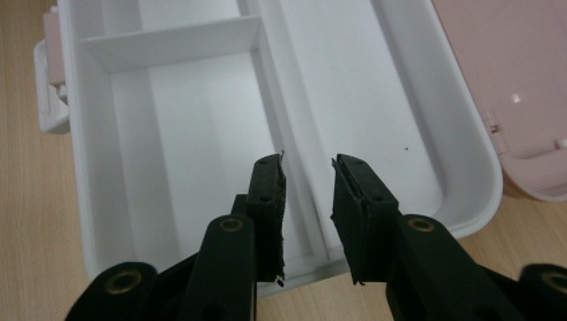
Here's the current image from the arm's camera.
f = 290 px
**Question:** What's the z-distance of point <518, 254> from the camera?
[A] 246 millimeters [B] 148 millimeters
**Answer:** [A]

**Question:** Which one is closer up, point <379, 217> or point <31, 246>?
[A] point <379, 217> [B] point <31, 246>
**Answer:** [A]

**Question:** Find the distance between point <22, 241> and point <59, 305>.
[A] 56 millimeters [B] 224 millimeters [C] 112 millimeters [D] 28 millimeters
**Answer:** [A]

**Question:** how far away is point <59, 305> from the camera in this shot
[A] 202 millimeters [B] 685 millimeters [C] 1263 millimeters [D] 372 millimeters
**Answer:** [A]

**Question:** How far does the camera sit from point <348, 297>?
[A] 361 millimeters [B] 224 millimeters [C] 581 millimeters
**Answer:** [B]

**Question:** depth from camera for point <22, 241>
[A] 306 millimeters [B] 634 millimeters [C] 440 millimeters [D] 212 millimeters
**Answer:** [D]

